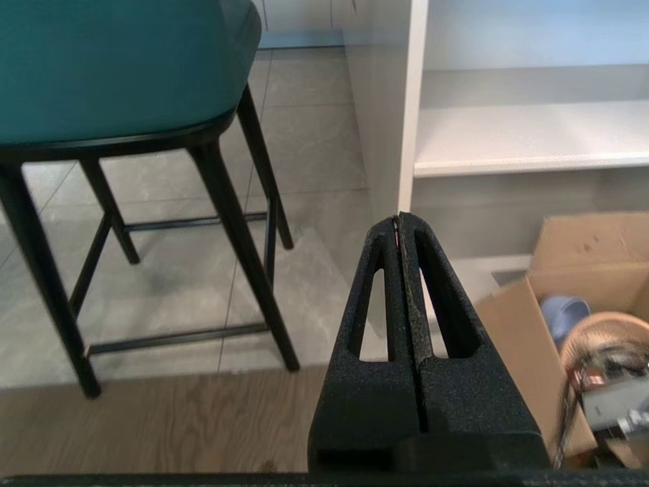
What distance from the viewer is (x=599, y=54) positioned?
2.755 feet

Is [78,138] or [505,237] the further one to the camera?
[505,237]

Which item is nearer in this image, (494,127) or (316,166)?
(494,127)

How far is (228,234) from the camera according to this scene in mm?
713

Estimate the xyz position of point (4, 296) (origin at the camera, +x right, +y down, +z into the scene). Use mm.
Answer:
(-783, 131, 1142)

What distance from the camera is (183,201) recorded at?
138.6 centimetres

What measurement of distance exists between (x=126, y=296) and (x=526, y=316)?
917 mm

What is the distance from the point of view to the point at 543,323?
2.265 feet

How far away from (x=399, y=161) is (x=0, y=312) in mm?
1038

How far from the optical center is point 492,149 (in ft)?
2.08

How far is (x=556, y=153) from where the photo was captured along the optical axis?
0.62 m

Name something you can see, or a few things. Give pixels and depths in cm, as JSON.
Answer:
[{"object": "teal stool", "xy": [83, 61], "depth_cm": 46.2}]

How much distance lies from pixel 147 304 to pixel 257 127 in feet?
1.69

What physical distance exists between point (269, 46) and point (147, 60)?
1957mm

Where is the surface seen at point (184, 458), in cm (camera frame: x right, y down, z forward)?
(-25.3, 39.2, 81.9)

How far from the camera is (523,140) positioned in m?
0.65

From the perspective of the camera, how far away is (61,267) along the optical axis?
1.20 meters

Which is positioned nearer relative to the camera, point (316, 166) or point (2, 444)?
point (2, 444)
